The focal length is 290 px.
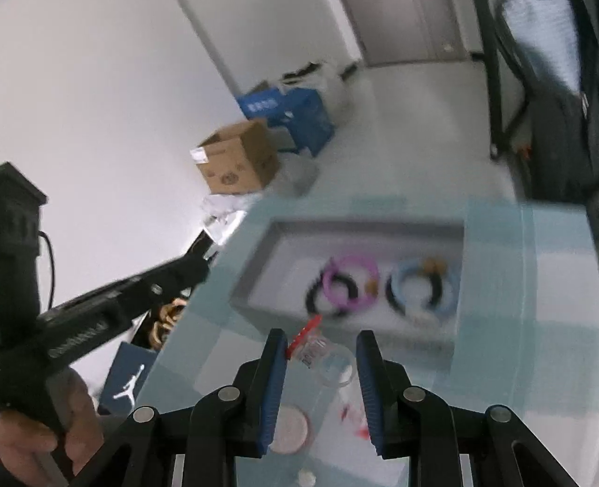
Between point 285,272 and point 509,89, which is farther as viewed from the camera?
point 509,89

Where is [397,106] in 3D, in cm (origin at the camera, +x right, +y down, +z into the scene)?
(51.2, -75.3, 138.8)

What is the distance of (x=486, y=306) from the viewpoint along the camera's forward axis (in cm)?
19.5

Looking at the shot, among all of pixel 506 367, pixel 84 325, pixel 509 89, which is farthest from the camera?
pixel 509 89

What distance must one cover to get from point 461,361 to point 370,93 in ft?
6.018

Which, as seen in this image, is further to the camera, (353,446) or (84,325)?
(353,446)

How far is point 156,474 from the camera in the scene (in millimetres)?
49

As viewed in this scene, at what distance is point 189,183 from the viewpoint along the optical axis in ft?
3.556

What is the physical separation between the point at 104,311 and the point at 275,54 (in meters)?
1.678

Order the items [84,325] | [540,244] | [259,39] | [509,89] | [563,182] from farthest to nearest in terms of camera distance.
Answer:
[259,39] > [509,89] > [563,182] > [540,244] > [84,325]

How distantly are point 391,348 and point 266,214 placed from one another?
0.272 m

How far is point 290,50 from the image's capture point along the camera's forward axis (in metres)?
1.459

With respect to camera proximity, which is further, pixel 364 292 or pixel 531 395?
pixel 364 292

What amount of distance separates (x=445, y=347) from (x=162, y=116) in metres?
1.135

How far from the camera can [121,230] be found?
887mm

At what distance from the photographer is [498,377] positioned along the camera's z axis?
0.155 m

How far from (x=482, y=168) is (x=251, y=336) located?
96.8 cm

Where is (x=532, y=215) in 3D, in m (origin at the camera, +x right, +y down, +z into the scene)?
(0.234, -0.033, 0.224)

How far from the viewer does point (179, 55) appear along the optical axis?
3.006ft

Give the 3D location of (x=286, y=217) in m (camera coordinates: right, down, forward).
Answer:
(-0.013, -0.025, 0.278)

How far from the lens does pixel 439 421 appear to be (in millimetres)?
58

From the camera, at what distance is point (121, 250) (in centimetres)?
89.5

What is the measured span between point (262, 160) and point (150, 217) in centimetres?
46.2
